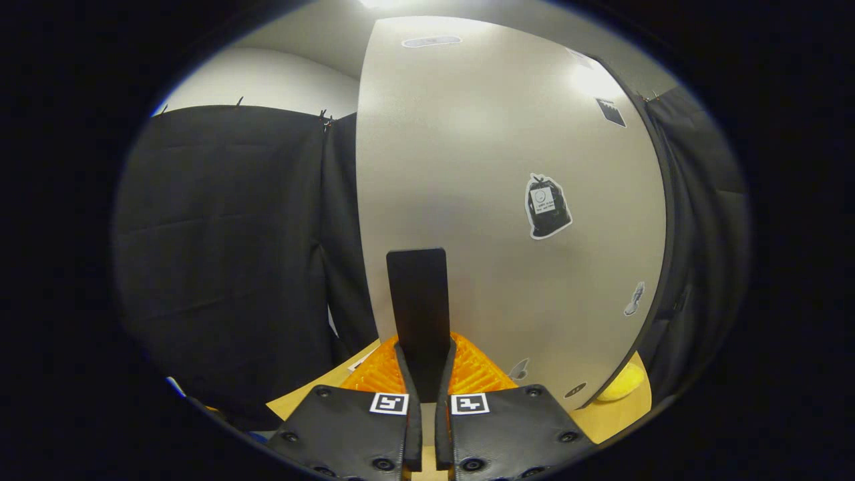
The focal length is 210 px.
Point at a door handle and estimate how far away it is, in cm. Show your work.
Pixel: (417, 300)
Edge pixels: (397, 327), (449, 324)
Size in pixels = √((449 − 397)² + (327 − 324)²) = 52 px
Actual size ≈ 3.0 cm
Distance from the camera = focal length × actual size / size in pixels = 210 × 3.0 / 52 = 12.1 cm
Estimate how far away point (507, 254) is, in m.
0.145
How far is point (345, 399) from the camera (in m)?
0.058
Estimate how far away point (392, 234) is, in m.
0.153
